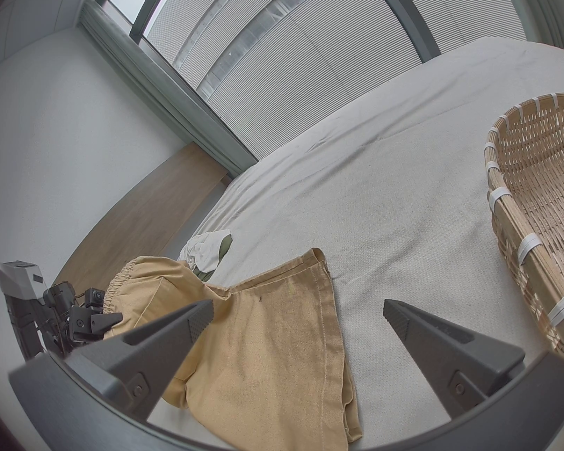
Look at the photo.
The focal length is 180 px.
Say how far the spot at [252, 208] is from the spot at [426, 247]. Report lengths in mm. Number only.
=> 538
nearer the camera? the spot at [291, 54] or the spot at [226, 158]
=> spot at [291, 54]
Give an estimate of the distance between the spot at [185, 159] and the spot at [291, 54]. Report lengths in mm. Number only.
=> 1015
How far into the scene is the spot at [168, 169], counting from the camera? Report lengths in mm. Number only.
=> 1112
